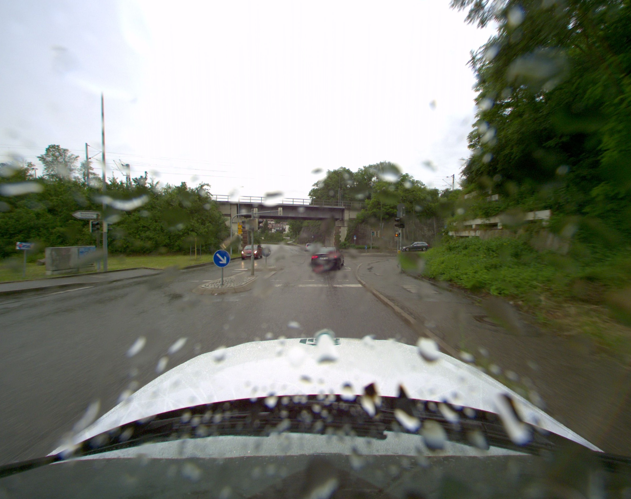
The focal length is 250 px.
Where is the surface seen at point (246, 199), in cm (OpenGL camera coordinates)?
(-1233, 880, -4396)

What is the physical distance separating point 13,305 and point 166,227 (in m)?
24.4

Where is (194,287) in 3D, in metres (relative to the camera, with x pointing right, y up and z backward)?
(-3.96, -1.21, -8.13)

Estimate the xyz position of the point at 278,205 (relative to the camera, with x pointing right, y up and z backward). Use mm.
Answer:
(-6892, 8085, -45120)

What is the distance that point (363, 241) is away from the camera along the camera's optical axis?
1806 inches

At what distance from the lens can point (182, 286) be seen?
957 centimetres

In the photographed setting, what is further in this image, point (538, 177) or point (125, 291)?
point (538, 177)

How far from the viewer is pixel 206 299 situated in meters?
8.21

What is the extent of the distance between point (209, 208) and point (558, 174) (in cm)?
3725

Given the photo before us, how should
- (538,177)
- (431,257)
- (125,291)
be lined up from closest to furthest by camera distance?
(125,291) < (538,177) < (431,257)

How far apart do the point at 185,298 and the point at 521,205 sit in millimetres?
12126

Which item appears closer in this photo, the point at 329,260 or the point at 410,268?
the point at 410,268

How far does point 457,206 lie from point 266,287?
13456mm

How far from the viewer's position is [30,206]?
1080 inches

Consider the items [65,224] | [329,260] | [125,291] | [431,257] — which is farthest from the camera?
[65,224]

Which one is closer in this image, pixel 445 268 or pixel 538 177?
pixel 445 268

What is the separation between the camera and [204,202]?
33852 millimetres

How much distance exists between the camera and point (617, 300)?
4.19 m

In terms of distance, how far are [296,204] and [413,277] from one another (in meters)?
37.0

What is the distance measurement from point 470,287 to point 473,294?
0.53 m

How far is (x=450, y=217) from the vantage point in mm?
15744

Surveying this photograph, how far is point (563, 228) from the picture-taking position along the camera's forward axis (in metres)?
6.80

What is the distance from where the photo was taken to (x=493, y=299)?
601cm
